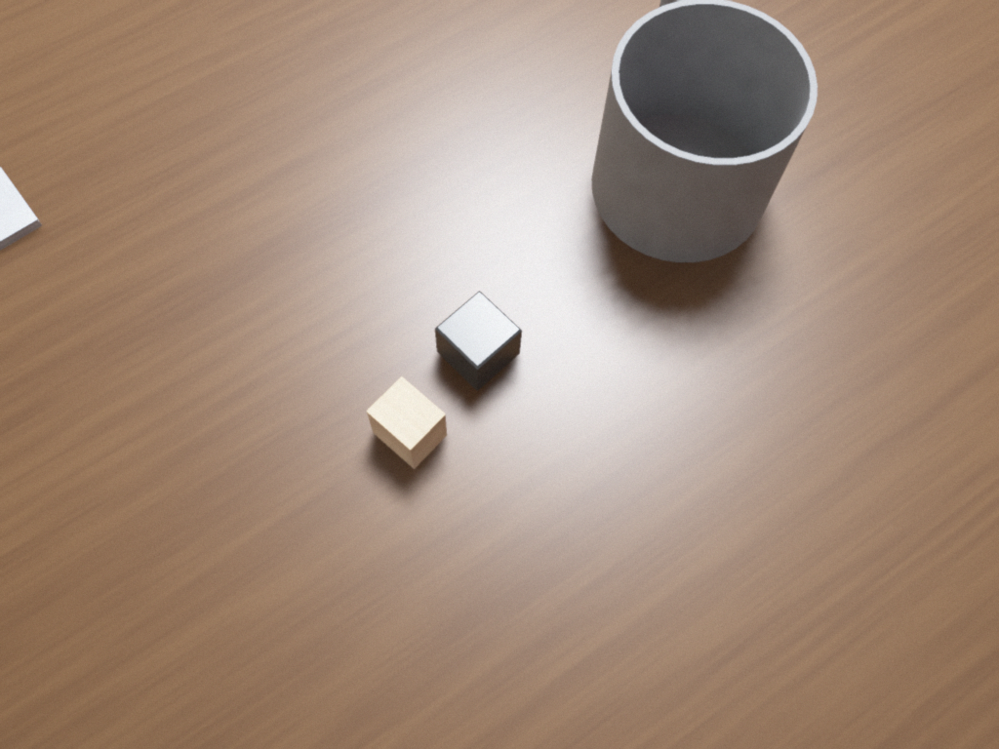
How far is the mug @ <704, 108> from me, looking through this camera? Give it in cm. Approx. 51 cm.
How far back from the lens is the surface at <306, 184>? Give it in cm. Approx. 50 cm.
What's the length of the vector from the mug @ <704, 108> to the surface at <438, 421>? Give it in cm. Approx. 22 cm.
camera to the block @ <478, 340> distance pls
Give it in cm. Approx. 44 cm.
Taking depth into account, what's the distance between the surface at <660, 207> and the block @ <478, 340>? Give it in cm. Approx. 10 cm.
